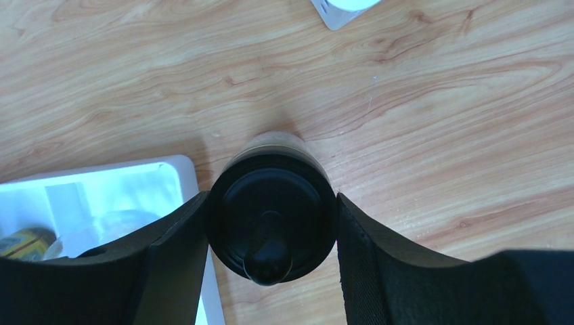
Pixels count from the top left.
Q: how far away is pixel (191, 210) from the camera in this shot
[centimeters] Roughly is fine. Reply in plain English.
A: Pixel (191, 210) has a depth from the camera of 12cm.
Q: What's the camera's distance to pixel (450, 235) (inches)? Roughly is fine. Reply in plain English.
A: Measured from the camera, pixel (450, 235) is 10in away.
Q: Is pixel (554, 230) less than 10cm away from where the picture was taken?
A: No.
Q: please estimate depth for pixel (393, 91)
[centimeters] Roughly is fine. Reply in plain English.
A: The estimated depth of pixel (393, 91) from the camera is 24cm.
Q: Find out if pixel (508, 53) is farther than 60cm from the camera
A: No.
